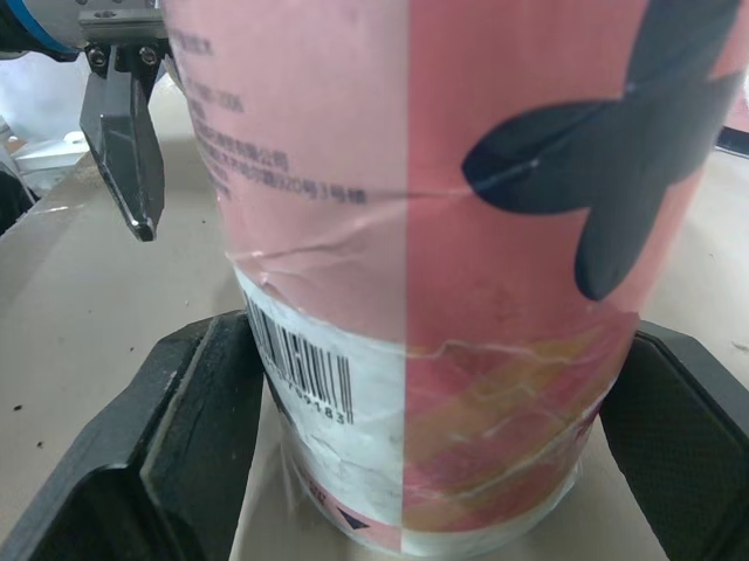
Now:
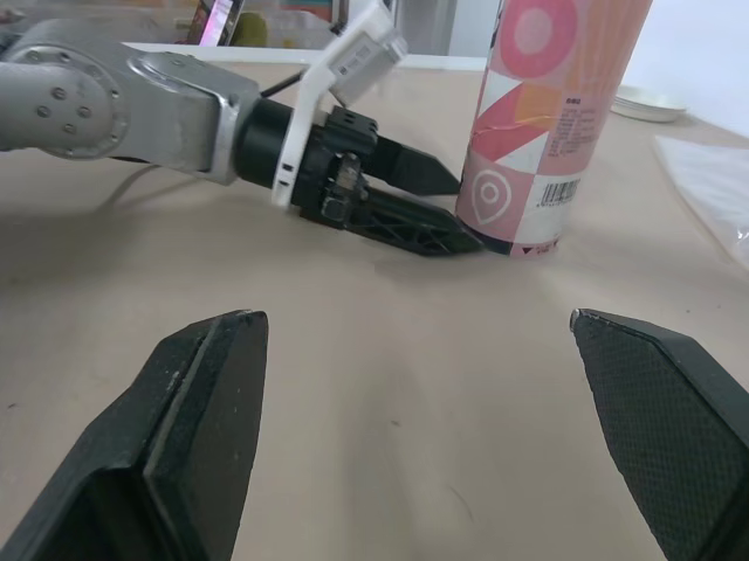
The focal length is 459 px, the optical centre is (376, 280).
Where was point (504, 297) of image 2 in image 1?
out of view
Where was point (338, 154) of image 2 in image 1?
moved
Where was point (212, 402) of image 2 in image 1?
on the gripper
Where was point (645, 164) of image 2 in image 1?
out of view
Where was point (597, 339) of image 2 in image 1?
on the gripper
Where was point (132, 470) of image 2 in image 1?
on the gripper
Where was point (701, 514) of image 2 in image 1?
on the gripper
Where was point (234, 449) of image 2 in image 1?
on the gripper
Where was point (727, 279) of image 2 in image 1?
out of view
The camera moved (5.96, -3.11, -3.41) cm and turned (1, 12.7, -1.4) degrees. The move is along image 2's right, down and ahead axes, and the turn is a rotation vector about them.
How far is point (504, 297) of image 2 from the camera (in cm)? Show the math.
Match in image 1: out of view, so can't triangulate
Depth ≈ 24.0 cm
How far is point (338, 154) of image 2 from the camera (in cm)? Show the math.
Match in image 1: it moved, so can't triangulate
Depth ≈ 24.3 cm
